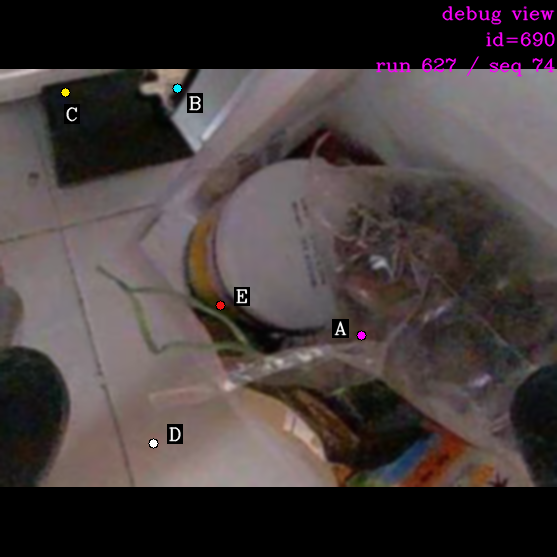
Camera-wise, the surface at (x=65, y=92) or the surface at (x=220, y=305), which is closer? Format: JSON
{"value": "surface at (x=220, y=305)"}
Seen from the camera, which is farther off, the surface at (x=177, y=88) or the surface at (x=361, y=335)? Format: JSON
{"value": "surface at (x=177, y=88)"}
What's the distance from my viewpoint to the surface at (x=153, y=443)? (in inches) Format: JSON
{"value_in": 20.8}
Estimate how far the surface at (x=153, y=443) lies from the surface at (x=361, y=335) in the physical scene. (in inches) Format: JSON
{"value_in": 9.9}
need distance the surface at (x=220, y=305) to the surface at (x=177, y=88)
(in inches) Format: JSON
{"value_in": 7.0}
